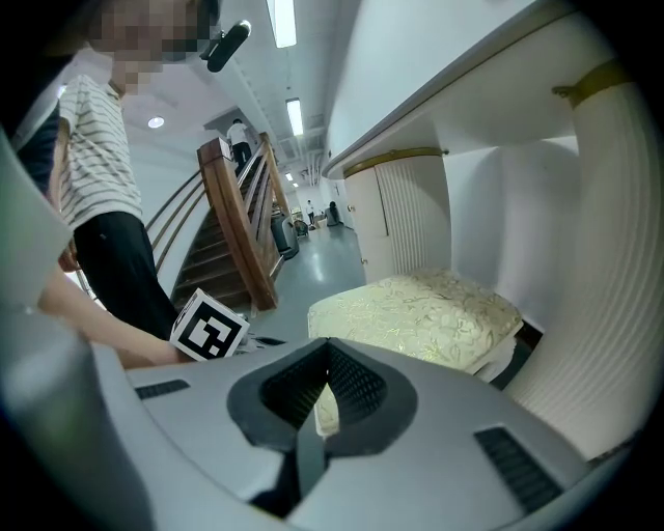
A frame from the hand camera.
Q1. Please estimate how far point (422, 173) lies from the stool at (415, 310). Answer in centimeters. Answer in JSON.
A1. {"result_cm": 43.8}

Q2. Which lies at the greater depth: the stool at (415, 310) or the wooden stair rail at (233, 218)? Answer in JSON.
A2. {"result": "wooden stair rail"}

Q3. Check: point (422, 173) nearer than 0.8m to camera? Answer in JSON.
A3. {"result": true}

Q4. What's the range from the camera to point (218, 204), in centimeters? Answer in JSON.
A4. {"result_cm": 87.2}

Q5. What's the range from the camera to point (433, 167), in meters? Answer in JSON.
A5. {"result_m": 0.423}

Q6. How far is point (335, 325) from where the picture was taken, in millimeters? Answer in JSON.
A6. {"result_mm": 288}

